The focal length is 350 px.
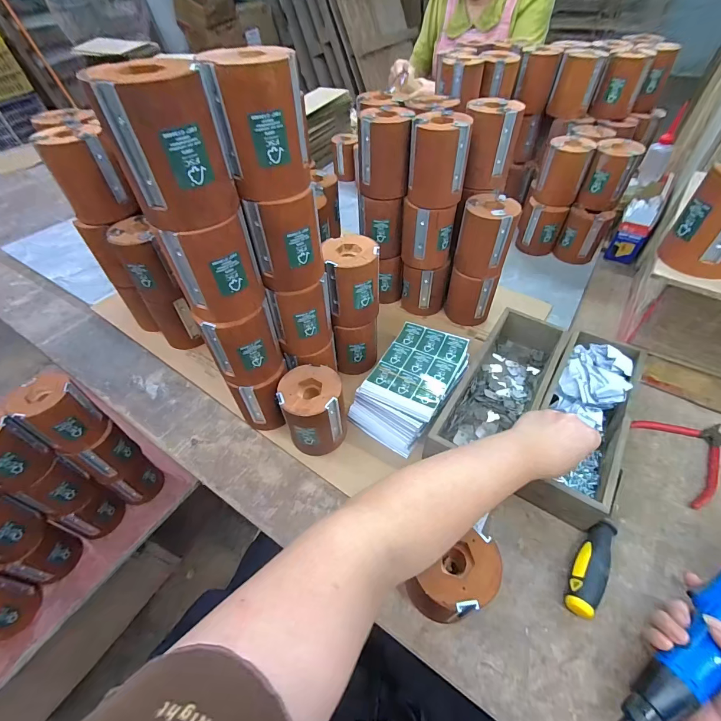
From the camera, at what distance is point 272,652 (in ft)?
0.52

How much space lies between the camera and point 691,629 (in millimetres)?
309

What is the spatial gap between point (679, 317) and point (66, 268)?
3.729 ft

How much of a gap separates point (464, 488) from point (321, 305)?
0.863 ft

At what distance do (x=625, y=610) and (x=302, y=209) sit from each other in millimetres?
528

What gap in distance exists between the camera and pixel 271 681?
151 millimetres

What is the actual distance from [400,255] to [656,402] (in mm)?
461

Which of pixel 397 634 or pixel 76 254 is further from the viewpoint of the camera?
pixel 76 254

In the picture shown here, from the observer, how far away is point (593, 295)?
0.71 m

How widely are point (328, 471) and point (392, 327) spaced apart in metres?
0.31

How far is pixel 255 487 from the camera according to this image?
463 millimetres

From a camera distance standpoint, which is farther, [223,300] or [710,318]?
[710,318]

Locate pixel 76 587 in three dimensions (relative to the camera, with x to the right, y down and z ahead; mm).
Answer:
(-491, 393, 612)

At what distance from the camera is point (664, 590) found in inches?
14.57

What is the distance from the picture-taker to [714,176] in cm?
35.6

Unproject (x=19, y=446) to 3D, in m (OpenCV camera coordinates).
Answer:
(-0.463, 0.117, 0.482)

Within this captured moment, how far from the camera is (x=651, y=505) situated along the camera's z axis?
0.43 m

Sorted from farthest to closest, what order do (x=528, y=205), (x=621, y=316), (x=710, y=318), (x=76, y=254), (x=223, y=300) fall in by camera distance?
(x=76, y=254) > (x=528, y=205) > (x=621, y=316) > (x=710, y=318) > (x=223, y=300)

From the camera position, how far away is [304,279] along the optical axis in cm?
39.9

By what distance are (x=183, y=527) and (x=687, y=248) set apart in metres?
1.26

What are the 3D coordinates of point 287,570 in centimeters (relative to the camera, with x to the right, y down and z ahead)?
(-4.1, 11.9, 20.0)

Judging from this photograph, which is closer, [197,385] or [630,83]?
[197,385]

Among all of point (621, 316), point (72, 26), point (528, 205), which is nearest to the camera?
point (621, 316)
